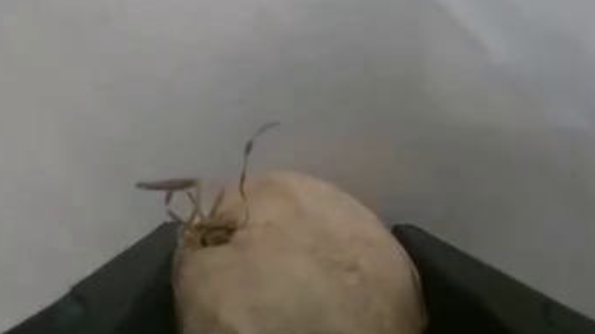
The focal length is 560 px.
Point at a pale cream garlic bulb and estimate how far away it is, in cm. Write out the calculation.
Location: (301, 317)
Edge pixels: (180, 327), (423, 306)
Size in pixels = sqrt((423 - 180)**2 + (327 - 306)**2) = 244 px
Physical size ~ 3.8 cm
Depth = focal length * physical size / size in pixels = 560 * 3.8 / 244 = 8.7 cm
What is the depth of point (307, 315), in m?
0.08
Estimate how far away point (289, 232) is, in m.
0.09
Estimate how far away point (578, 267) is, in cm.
10.9
